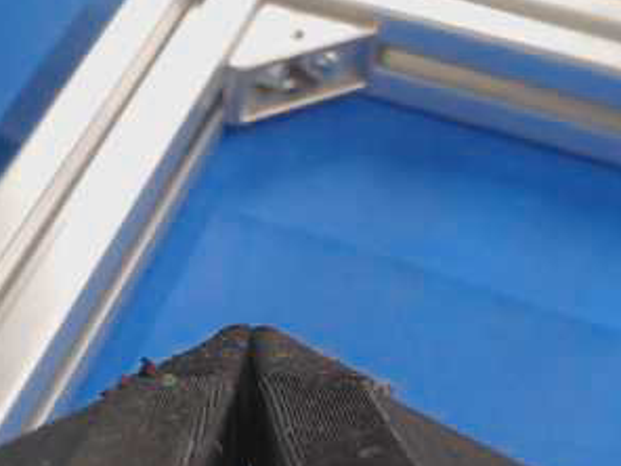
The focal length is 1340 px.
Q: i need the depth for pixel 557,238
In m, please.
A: The camera is 0.323 m from pixel 557,238.
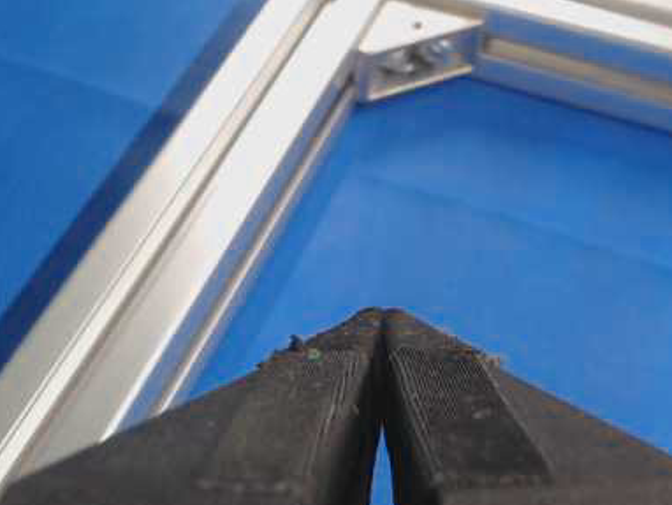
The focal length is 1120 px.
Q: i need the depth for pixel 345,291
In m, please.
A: The camera is 0.290 m from pixel 345,291.
